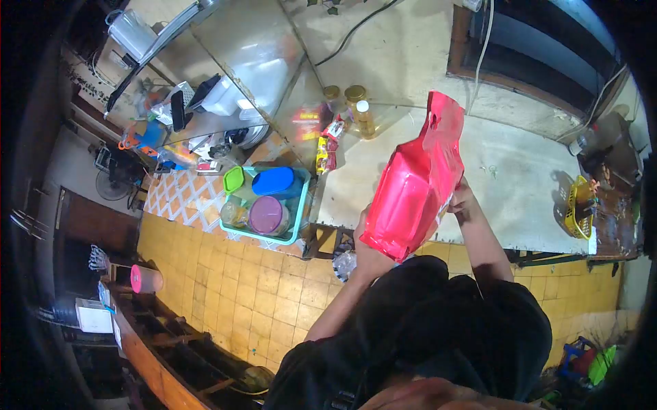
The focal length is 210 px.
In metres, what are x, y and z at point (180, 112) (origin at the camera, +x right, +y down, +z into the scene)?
(-0.626, -0.381, 0.619)

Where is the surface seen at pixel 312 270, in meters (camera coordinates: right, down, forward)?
(-0.169, 0.469, 1.479)

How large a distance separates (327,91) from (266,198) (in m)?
0.508

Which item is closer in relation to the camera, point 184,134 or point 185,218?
point 184,134

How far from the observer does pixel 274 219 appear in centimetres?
73.7

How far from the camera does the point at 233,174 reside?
2.414ft

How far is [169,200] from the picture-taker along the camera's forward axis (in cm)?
107.7

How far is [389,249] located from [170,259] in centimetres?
282.6

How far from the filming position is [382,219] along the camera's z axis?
259mm

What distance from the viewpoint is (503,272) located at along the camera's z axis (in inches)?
12.27

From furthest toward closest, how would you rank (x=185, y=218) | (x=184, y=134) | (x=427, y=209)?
(x=185, y=218) → (x=184, y=134) → (x=427, y=209)

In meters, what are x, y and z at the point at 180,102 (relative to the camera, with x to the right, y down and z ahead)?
(-0.628, -0.422, 0.604)

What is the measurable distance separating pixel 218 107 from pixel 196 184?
672 millimetres

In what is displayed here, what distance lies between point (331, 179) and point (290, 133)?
281 millimetres

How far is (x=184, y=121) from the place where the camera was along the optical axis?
25.30 inches

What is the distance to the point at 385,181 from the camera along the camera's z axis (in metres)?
0.238

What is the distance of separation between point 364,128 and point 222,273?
5.689ft

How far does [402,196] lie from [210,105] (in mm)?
672

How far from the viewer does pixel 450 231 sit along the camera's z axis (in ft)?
2.057

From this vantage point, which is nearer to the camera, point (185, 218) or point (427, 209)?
point (427, 209)

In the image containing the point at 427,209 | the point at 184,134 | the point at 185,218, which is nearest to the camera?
the point at 427,209

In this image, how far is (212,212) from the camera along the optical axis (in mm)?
950
